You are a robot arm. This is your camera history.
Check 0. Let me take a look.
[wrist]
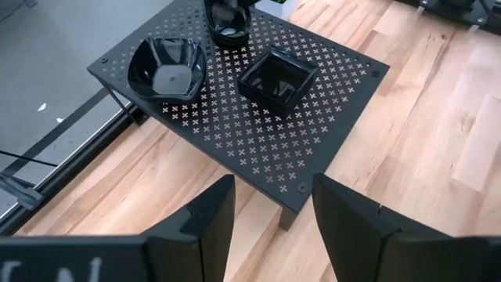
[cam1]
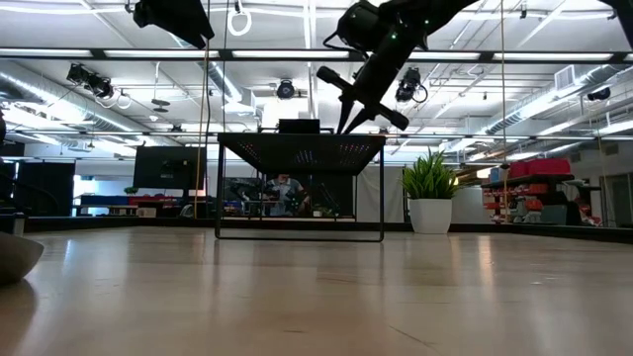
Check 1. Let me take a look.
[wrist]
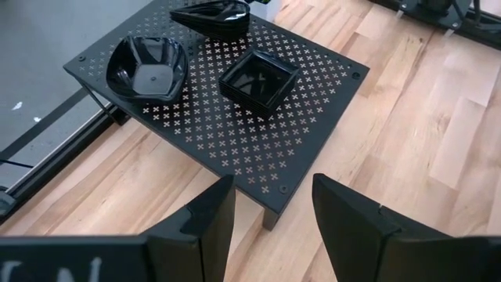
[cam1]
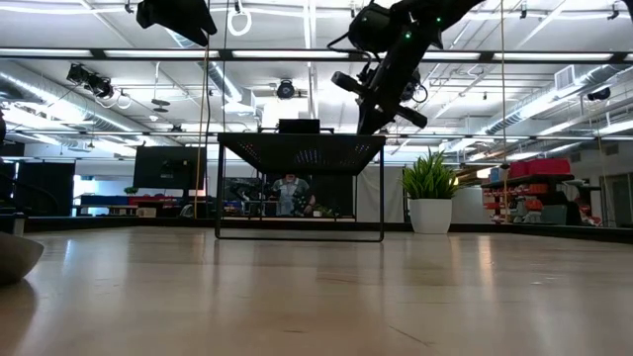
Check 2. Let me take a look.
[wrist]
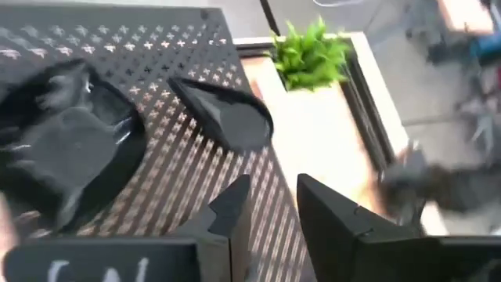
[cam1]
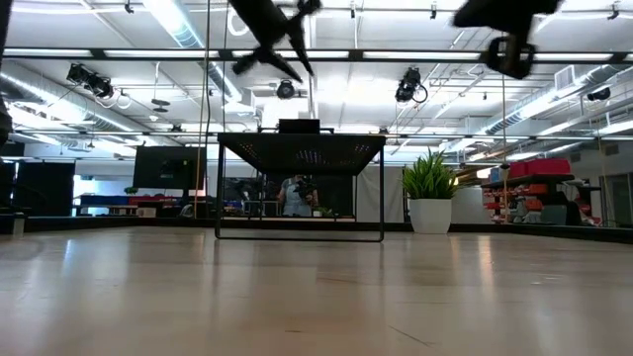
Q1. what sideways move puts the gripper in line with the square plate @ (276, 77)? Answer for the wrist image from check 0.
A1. right by 1.5 cm

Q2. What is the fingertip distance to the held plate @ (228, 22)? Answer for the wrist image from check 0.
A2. ~27.2 cm

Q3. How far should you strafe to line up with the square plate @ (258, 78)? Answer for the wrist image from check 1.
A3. left by 0.4 cm

